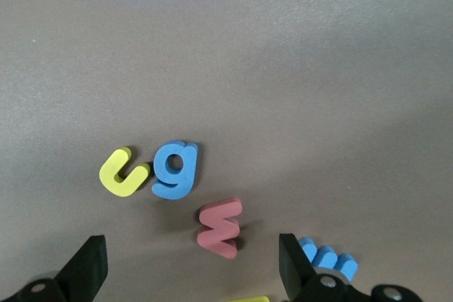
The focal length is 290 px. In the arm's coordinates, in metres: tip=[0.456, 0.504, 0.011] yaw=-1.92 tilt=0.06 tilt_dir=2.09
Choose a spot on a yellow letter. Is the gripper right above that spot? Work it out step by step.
Yellow letter: pixel (110, 175)
Where the gripper would land: (195, 225)
Gap right in the image ~ -0.047 m
Gap up in the image ~ 0.035 m
Image right, in the arm's axes = (cos(yaw), sin(yaw)) = (cos(-1.92), sin(-1.92)) = (-0.342, -0.940)
Image up, in the arm's axes = (-sin(yaw), cos(yaw)) = (0.940, -0.342)
Move = gap right * image right + gap up * image up = -0.047 * (-0.342, -0.940) + 0.035 * (0.940, -0.342) = (0.049, 0.032) m
Target = tip + move = (0.456, 0.504) + (0.049, 0.032) = (0.505, 0.536) m
Distance to move = sqrt(0.049**2 + 0.032**2) = 0.059 m
Lined up (within 0.02 m)? 0.059 >= 0.02, so no
